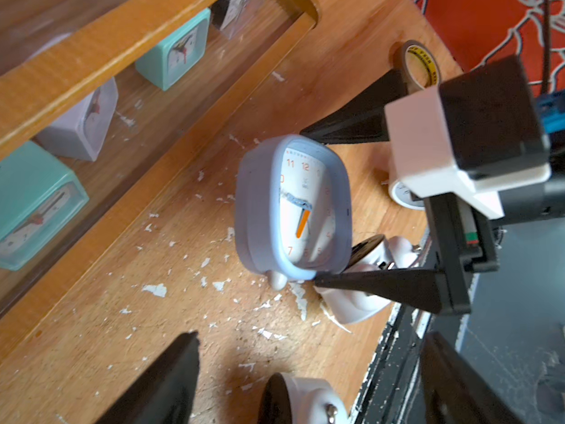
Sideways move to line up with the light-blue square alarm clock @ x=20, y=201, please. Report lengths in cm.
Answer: Left by 15.7 cm
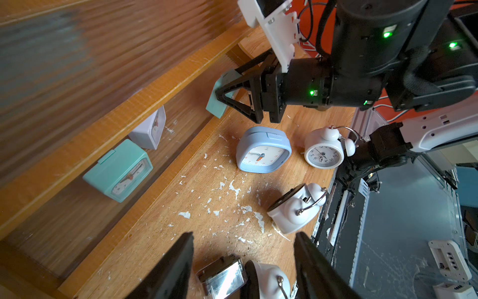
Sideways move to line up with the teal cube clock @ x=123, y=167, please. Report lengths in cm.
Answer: Left by 13.8 cm
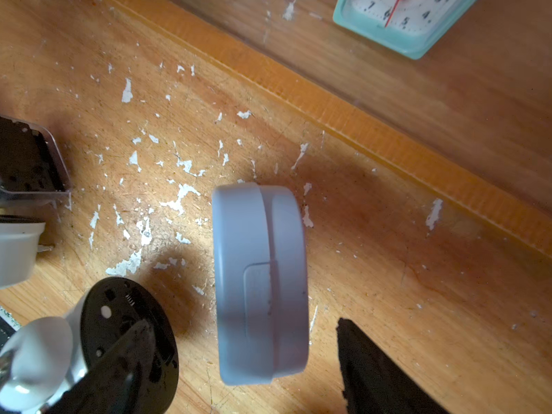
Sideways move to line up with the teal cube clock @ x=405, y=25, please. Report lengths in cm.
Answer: Right by 9.2 cm
